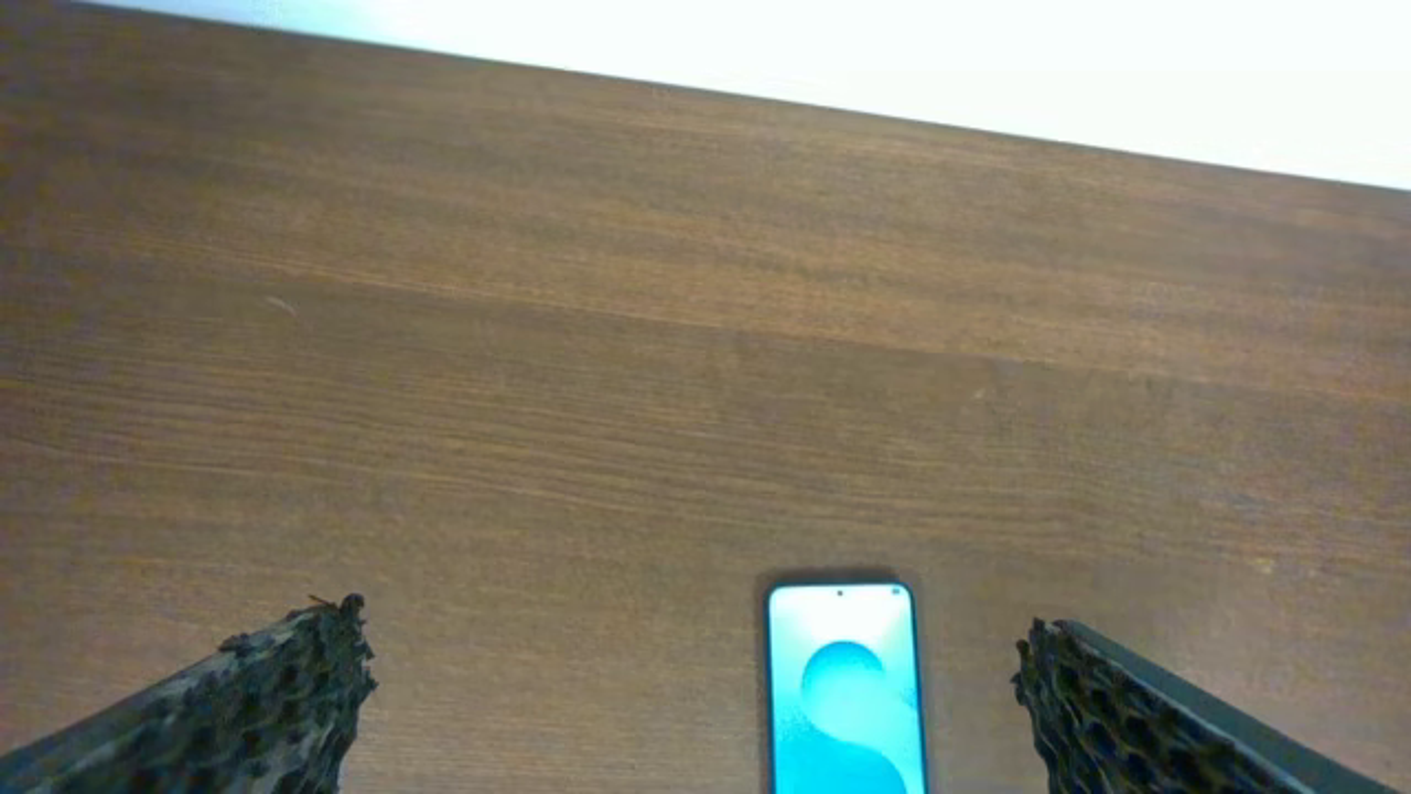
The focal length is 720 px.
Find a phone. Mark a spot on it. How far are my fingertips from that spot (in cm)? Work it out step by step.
Where the fingertips would meet: pixel (700, 651), depth ≈ 9.5 cm
Phone: pixel (841, 627), depth ≈ 35.3 cm
Forward = object depth - fingertip depth = 35.3 - 9.5 = 25.8 cm
Right of the fingertips ≈ 6.7 cm
Down from the fingertips ≈ 7.9 cm
Straight-line distance = √(forward² + right² + down²) = √(25.8² + 6.7² + 7.9²) = 27.8 cm
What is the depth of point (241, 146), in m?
0.391
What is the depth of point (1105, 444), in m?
0.401
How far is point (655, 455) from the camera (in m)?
0.373
